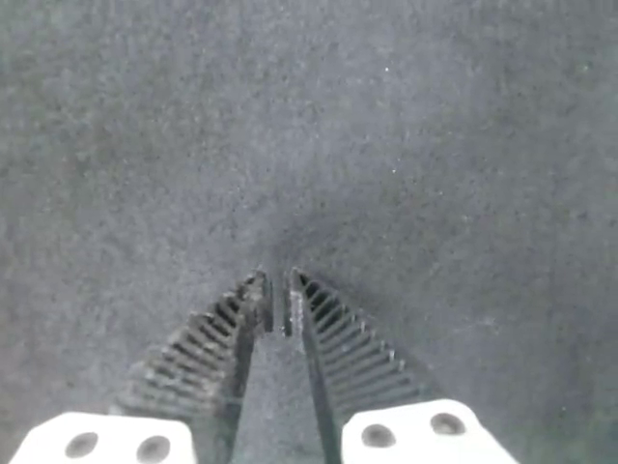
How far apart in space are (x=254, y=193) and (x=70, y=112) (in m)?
0.055

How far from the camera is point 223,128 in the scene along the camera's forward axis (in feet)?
0.407

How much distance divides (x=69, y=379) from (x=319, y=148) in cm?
10.3

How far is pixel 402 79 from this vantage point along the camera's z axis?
0.407 feet

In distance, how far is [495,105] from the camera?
0.414 feet

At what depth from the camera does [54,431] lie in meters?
0.073

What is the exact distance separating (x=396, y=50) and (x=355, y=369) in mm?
86

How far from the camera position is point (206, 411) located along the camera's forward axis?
8.0cm

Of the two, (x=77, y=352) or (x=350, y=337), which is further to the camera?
(x=77, y=352)

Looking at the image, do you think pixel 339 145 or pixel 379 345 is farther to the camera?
pixel 339 145

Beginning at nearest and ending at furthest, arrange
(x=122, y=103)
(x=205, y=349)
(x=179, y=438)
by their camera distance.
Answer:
(x=179, y=438)
(x=205, y=349)
(x=122, y=103)

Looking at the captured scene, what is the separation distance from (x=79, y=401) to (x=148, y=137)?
0.273 feet

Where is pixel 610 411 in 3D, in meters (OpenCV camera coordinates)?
(0.098, 0.059, 0.139)

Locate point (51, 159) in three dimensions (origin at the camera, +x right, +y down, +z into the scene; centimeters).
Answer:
(-7.1, -1.9, 12.4)

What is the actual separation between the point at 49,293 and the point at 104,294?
0.053 feet

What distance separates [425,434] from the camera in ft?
0.241

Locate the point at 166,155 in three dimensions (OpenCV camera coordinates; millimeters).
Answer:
(-39, -20, 125)

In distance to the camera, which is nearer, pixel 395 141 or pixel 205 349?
pixel 205 349

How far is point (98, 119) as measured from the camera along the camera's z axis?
0.403 feet

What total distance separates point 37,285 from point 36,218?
2.0 centimetres

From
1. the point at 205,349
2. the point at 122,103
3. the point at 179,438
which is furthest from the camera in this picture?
the point at 122,103

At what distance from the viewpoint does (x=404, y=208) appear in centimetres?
13.0

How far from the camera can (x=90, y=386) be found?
0.442 ft
